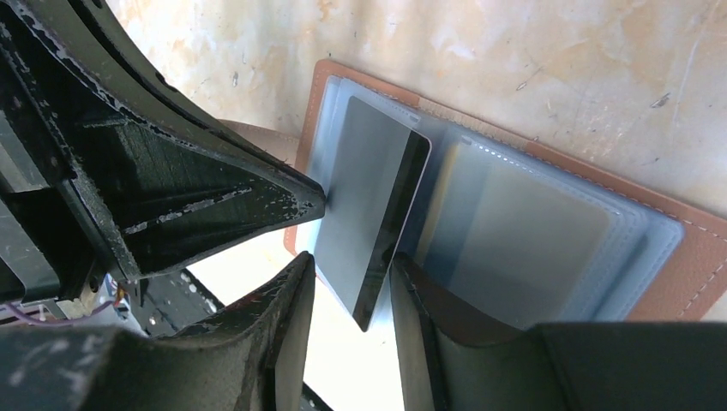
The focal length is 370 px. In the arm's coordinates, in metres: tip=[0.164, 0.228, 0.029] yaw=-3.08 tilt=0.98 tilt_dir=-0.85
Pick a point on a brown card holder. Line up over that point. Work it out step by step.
Brown card holder: pixel (687, 287)
Spot straight below the gripper: (369, 254)
Error right in the image ≈ 0.101 m
Error up in the image ≈ 0.009 m (as if seen from straight overhead; perspective puts the point's pixel below the landing spot)
Image right, in the arm's axes = (cos(yaw), sin(yaw)) = (cos(-3.08), sin(-3.08)) = (-0.998, -0.062)
Image up, in the arm's axes = (-sin(yaw), cos(yaw)) = (0.062, -0.998)
Move = error right × image right + error up × image up = 0.101 × (-0.998, -0.062) + 0.009 × (0.062, -0.998) = (-0.100, -0.015) m
New position = tip + move = (0.164, 0.228) + (-0.100, -0.015) = (0.064, 0.213) m
Length of the move = √((-0.100)² + (-0.015)²) = 0.101 m
Lined up before the move (within 0.02 m)? 0.101 ≥ 0.02, so no
